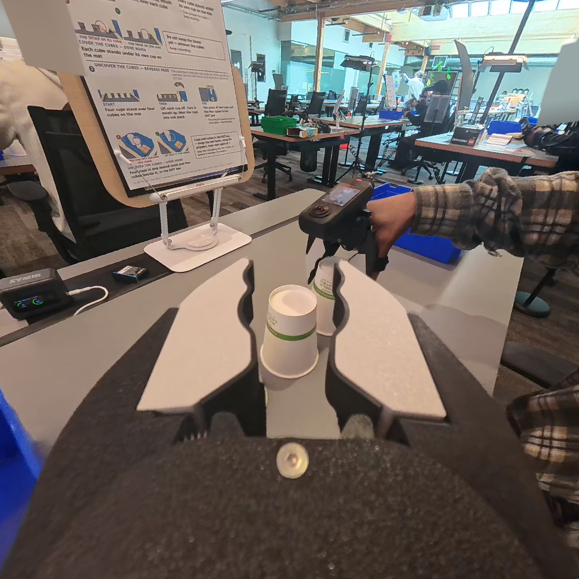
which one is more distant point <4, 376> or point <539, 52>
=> point <539, 52>
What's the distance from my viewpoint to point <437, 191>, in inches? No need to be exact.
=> around 14 inches
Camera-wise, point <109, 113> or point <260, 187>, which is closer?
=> point <109, 113>
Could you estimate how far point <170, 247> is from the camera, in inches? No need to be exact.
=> around 24 inches
